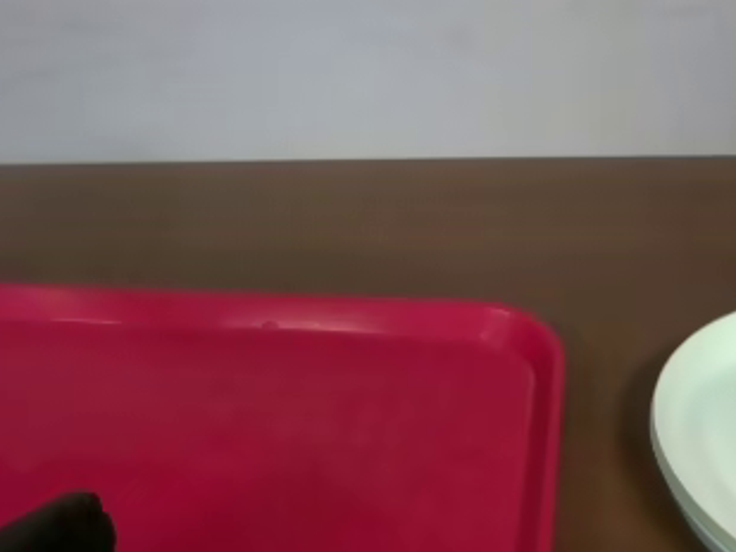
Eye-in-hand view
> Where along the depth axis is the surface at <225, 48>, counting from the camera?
Approximately 0.619m
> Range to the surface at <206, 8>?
Approximately 0.605m
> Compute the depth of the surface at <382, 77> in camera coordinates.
Approximately 0.604m
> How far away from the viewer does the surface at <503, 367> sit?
Approximately 0.382m
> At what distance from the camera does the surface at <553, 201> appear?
Approximately 0.539m
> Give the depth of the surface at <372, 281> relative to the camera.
Approximately 0.474m
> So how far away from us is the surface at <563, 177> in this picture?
Approximately 0.568m
